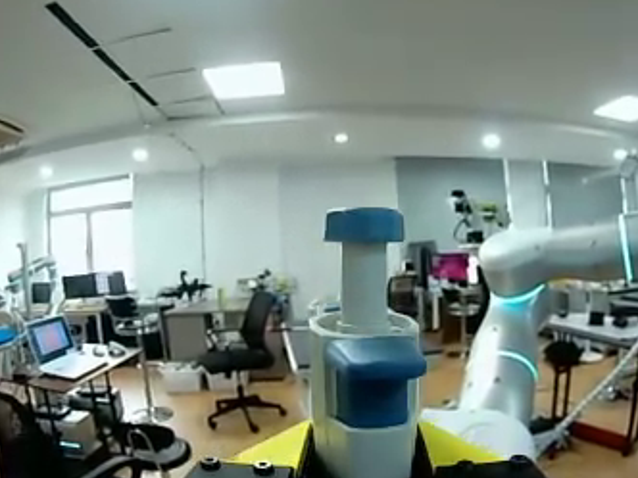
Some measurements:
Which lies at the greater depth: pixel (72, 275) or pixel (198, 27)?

Pixel (72, 275)

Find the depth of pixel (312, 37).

~8 feet

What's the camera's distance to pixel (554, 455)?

~6 feet

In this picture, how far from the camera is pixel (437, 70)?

~10 feet

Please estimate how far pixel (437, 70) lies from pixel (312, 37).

~4 feet

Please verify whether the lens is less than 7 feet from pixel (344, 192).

Nope

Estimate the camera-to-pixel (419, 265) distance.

~17 feet

